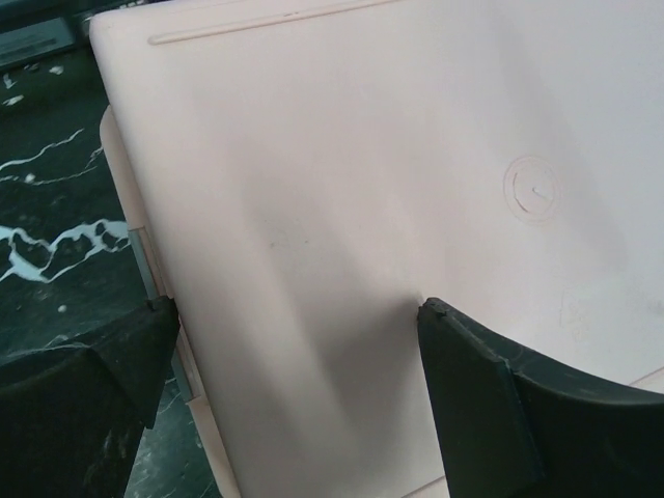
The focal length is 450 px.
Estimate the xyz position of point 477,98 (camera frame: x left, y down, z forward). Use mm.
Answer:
(-52, -54, 164)

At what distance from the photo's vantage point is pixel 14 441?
6.6 centimetres

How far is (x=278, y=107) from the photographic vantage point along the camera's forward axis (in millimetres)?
143

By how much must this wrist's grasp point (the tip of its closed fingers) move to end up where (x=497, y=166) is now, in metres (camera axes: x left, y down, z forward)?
(-0.072, -0.049, 0.015)

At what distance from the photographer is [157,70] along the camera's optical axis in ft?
0.437

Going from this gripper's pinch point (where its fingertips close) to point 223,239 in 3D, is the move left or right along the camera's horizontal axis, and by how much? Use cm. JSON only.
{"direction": "left", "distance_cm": 2.0}

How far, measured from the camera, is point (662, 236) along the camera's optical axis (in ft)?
0.603

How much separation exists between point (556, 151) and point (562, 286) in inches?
2.00

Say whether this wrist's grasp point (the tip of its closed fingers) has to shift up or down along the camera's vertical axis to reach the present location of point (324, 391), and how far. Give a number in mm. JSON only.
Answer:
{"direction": "down", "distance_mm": 25}

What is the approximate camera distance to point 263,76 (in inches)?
5.60

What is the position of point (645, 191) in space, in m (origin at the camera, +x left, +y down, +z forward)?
(-0.126, -0.023, 0.183)

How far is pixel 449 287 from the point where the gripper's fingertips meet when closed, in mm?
53

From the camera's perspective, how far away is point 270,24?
0.473 feet

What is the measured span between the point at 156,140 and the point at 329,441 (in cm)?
10.5

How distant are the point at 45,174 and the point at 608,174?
0.241 m

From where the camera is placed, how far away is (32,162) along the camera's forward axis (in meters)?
0.200

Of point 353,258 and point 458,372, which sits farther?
point 353,258

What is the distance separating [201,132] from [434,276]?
0.088m

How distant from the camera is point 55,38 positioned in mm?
195

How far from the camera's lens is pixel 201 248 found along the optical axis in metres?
0.133

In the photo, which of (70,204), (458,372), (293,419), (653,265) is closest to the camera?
(458,372)

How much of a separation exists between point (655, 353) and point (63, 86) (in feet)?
0.919

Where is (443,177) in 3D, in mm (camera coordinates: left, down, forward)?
(-38, -25, 157)

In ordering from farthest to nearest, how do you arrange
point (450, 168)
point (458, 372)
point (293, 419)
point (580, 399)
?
point (450, 168)
point (293, 419)
point (458, 372)
point (580, 399)

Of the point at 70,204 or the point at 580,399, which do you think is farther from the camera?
the point at 70,204

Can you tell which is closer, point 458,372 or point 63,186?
point 458,372
